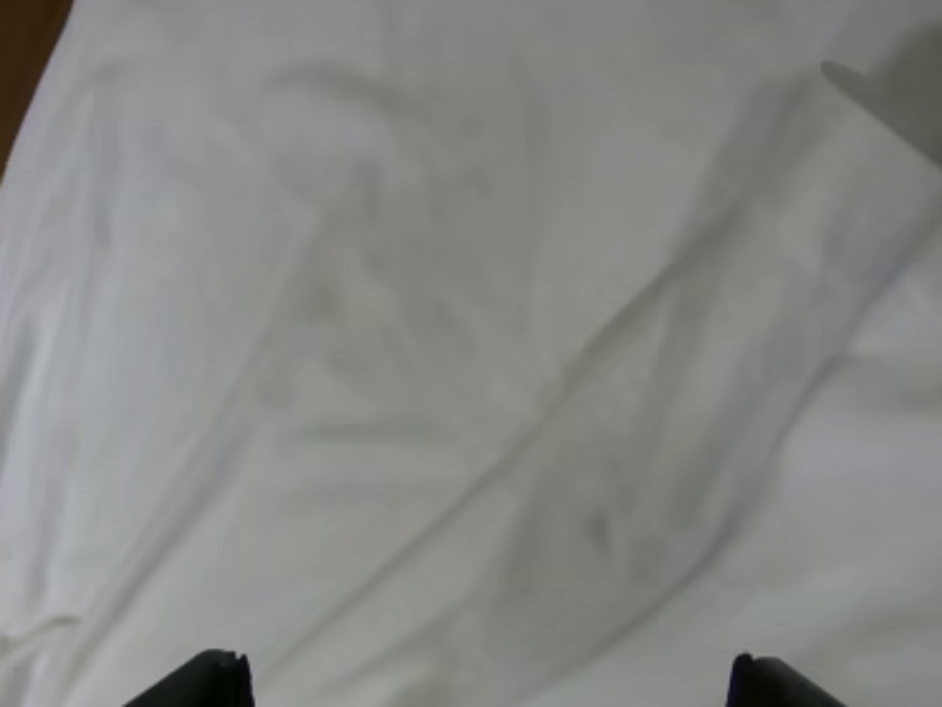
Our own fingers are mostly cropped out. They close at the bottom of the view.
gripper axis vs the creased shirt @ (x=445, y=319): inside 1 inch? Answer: yes
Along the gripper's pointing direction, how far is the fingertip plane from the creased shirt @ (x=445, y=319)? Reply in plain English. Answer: In the pointing direction, the distance still to close between the jaws and the creased shirt @ (x=445, y=319) is 5.2 inches.
